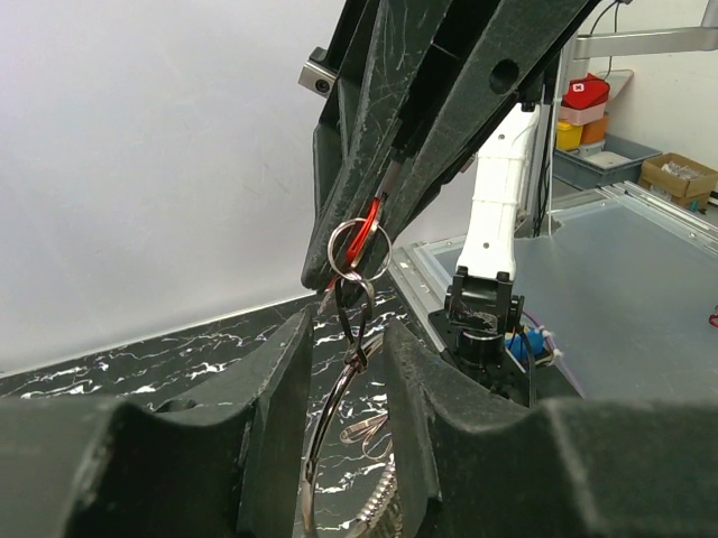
(1) If you stretched a string from point (117, 413) straight to point (692, 77), how long would it be? I need it in cm.
Solution: About 278.9cm apart.
(2) Please compare point (426, 64) and point (466, 453) and say which is nearer to the camera.
Solution: point (466, 453)
(3) nearer the camera? point (475, 36) or point (702, 139)
Solution: It's point (475, 36).
